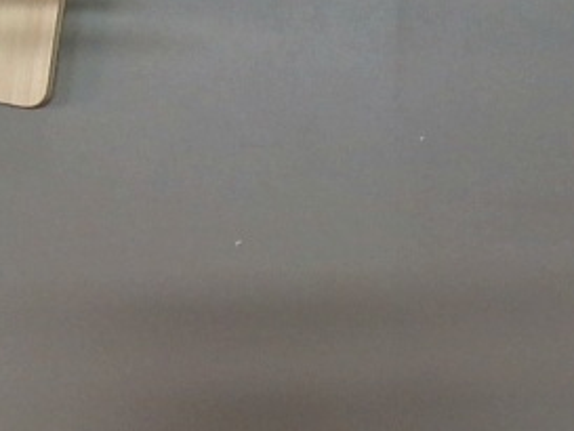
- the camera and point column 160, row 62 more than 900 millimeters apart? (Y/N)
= N
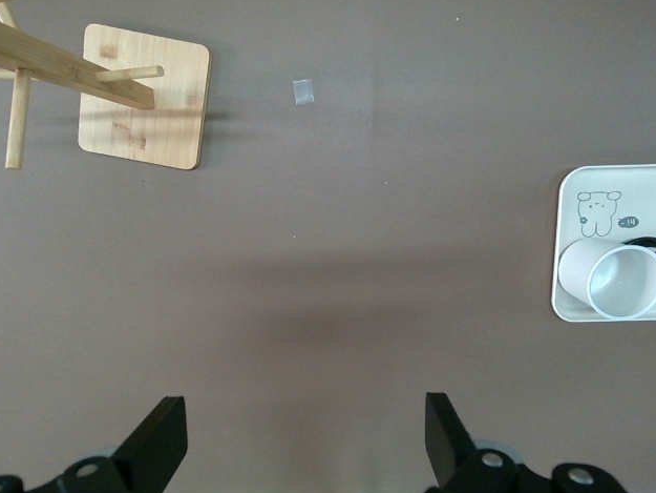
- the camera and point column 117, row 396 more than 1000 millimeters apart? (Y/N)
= N
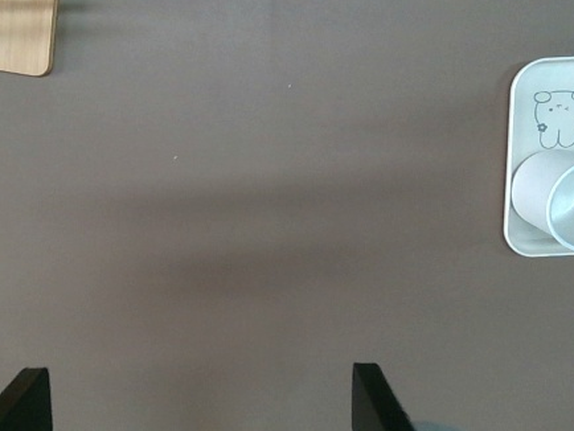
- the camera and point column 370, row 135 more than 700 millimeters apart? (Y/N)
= N
